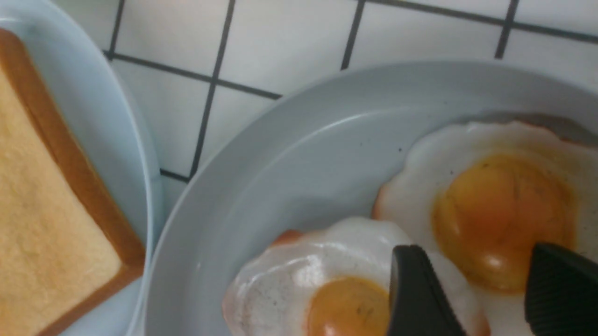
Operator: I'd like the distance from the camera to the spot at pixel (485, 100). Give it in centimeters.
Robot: 13.1
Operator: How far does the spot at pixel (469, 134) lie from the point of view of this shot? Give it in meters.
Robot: 0.134
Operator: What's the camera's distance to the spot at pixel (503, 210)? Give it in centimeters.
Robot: 12.4
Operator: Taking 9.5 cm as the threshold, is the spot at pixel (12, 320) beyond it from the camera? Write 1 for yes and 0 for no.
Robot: 1
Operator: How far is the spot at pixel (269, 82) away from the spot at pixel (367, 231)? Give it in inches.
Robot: 2.6
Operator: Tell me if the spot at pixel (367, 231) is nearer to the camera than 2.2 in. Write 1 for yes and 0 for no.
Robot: 0
